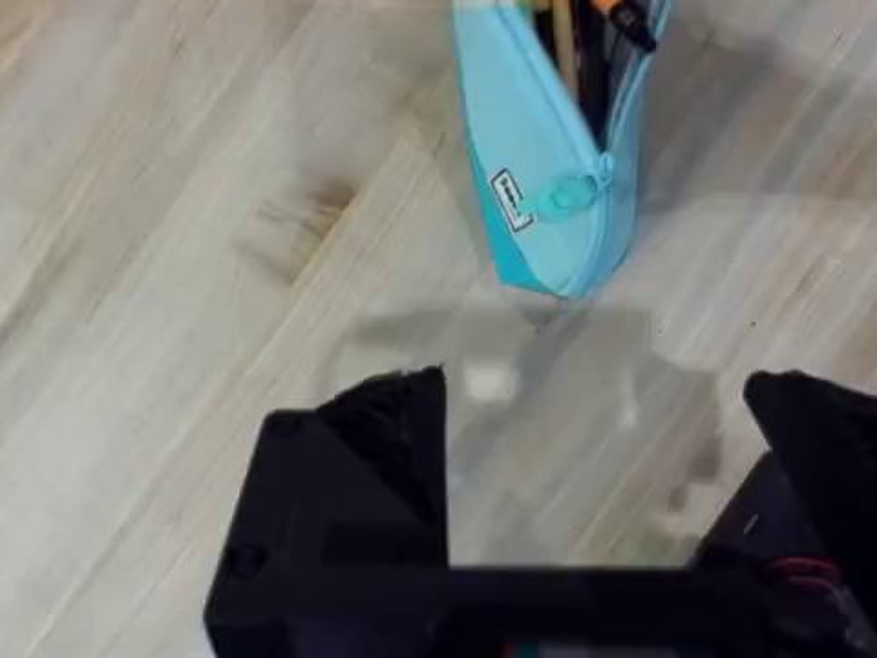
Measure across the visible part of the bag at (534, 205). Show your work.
True span ~ 12.4 cm
Opposite edges: (526, 287), (550, 56)
Span in the image = sqrt((550 - 526)**2 + (287 - 56)**2) = 232 px
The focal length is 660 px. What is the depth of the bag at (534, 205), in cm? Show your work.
Distance = focal length * true span / span in the image = 660 * 12.4 / 232 = 35.3 cm
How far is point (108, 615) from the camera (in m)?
0.41
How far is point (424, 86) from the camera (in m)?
0.41
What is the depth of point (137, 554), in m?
0.41
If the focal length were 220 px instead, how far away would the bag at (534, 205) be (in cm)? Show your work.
Distance = focal length * true span / span in the image = 220 * 12.4 / 232 = 11.8 cm
